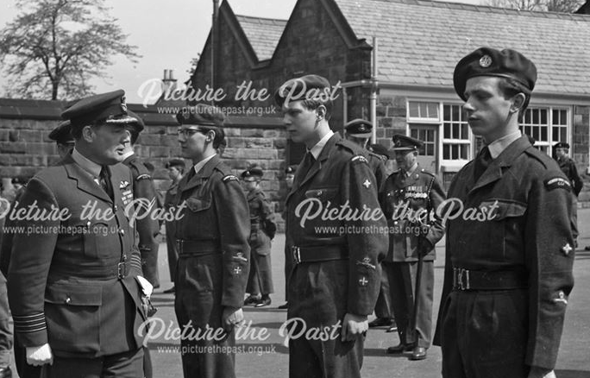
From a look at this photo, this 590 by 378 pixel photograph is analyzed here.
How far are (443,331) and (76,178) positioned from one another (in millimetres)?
1986

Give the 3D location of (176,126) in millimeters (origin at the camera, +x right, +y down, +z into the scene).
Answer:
(-2882, -1521, 23180)

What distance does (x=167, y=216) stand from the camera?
289 inches

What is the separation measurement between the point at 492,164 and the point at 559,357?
18.8ft

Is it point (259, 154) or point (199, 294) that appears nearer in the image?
point (199, 294)

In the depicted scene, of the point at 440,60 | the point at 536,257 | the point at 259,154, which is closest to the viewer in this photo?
the point at 536,257

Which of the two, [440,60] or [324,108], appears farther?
[440,60]

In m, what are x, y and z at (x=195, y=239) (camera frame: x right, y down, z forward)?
(-0.67, 0.34, 6.41)

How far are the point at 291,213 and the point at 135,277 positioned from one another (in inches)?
40.8

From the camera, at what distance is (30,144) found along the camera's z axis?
21564 millimetres

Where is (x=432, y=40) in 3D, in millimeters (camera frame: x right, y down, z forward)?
(4333, -4695, 30659)

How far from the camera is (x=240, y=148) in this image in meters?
25.1

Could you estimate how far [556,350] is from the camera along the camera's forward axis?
13.5ft

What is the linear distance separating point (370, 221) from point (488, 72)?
1.19m

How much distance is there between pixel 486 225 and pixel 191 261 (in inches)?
105

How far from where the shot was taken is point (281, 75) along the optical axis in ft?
112

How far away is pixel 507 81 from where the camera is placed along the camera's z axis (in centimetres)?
435

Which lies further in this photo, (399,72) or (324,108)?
(399,72)

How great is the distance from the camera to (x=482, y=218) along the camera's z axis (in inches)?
168

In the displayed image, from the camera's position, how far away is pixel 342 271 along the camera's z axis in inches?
212

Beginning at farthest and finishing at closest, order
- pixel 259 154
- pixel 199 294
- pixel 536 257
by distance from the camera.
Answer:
pixel 259 154
pixel 199 294
pixel 536 257

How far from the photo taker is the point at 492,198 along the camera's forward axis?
4263 mm

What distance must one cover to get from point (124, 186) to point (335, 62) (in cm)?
2569
